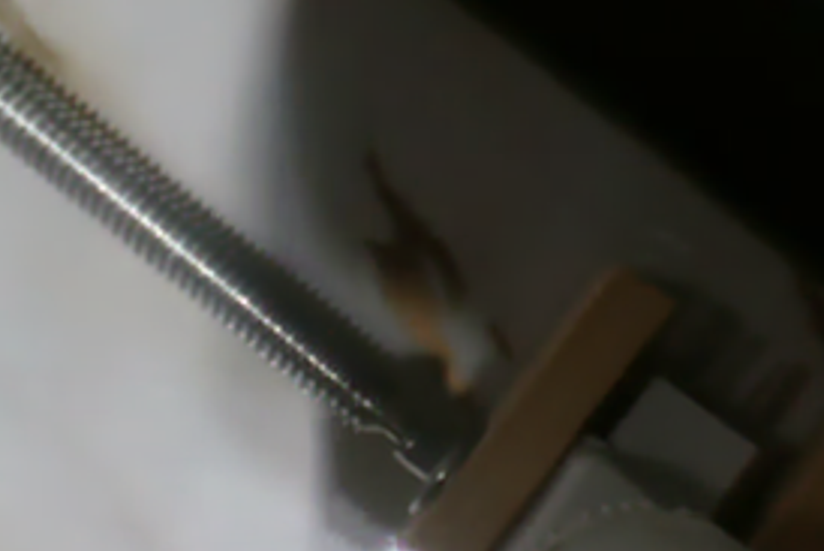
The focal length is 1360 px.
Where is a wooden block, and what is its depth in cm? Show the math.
Location: (624, 314)
Edge pixels: (503, 403), (566, 451)
Apparent size = sqrt((566 - 503)**2 + (451 - 403)**2) = 79 px
Physical size ~ 1.6 cm
Depth = focal length * physical size / apparent size = 1360 * 1.6 / 79 = 27.5 cm
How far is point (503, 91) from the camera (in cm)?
29.8
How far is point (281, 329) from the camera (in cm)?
29.1
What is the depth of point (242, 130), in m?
0.300
